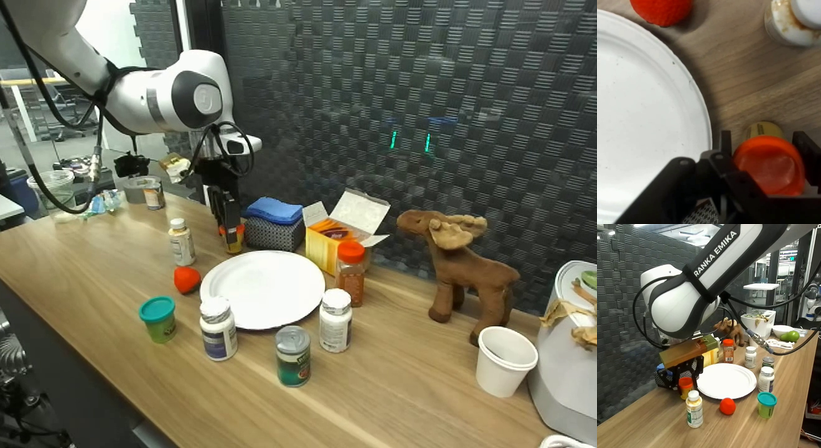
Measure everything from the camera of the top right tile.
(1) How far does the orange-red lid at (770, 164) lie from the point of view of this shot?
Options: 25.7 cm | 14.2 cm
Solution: 14.2 cm
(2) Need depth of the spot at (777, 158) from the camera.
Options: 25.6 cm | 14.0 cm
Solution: 14.0 cm
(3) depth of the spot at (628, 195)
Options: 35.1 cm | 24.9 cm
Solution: 24.9 cm
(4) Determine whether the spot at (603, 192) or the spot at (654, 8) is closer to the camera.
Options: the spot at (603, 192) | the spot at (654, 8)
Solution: the spot at (654, 8)
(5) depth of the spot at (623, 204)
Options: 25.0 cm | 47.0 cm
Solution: 25.0 cm
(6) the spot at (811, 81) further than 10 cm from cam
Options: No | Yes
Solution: Yes
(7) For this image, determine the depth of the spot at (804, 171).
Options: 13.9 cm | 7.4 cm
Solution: 13.9 cm
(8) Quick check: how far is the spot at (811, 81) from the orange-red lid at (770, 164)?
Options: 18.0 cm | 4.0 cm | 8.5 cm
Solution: 8.5 cm
